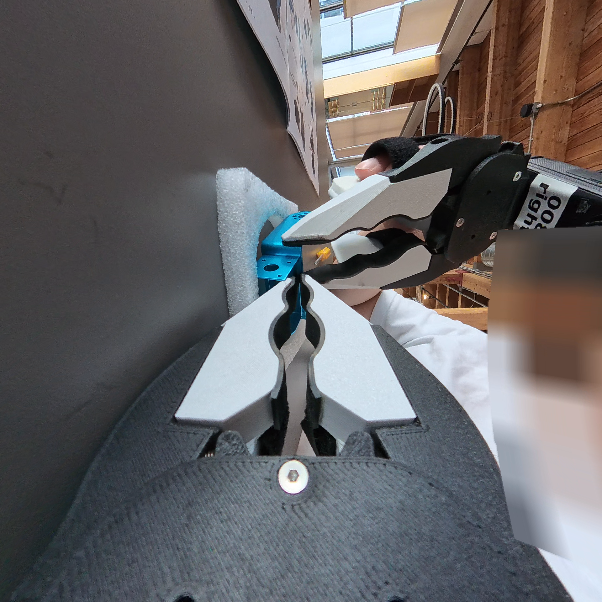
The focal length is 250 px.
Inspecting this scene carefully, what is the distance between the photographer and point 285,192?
0.759ft

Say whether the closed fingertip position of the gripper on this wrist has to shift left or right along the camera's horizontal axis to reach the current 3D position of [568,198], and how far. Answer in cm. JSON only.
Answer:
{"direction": "right", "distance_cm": 14.7}

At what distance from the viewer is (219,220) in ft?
0.382

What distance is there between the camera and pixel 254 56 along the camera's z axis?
0.546ft

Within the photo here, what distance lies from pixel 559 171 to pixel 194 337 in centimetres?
22.2

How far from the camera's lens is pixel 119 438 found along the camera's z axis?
0.199 feet

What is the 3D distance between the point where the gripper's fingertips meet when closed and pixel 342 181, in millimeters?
81

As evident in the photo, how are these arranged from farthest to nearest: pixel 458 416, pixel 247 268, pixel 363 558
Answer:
pixel 247 268, pixel 458 416, pixel 363 558

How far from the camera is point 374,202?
0.448ft

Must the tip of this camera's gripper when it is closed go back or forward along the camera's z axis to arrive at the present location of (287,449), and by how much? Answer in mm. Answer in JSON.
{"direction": "forward", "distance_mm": 60}

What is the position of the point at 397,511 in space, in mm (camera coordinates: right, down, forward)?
(17, 38, 45)

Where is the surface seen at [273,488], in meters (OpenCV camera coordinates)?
(-0.005, 0.036, 0.049)

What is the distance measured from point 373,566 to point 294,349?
172 millimetres

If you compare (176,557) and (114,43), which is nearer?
(176,557)

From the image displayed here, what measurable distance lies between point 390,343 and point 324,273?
0.083m

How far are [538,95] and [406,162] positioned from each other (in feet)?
14.061

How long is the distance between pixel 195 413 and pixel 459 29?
20.886 ft

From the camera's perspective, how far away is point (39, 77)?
0.051 m

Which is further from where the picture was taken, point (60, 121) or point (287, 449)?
point (287, 449)

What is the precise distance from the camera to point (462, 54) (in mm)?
4594

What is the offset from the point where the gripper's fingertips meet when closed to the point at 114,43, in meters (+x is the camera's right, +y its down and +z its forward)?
(-0.049, -0.055, -0.085)

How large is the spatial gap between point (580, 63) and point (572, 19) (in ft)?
1.404

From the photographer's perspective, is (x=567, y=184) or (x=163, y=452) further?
(x=567, y=184)

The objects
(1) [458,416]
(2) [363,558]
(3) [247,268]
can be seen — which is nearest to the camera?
(2) [363,558]

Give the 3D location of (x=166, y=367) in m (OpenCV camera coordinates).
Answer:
(-0.044, 0.022, 0.083)

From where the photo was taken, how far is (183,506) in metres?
0.046

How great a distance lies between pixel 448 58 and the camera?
177.68 inches
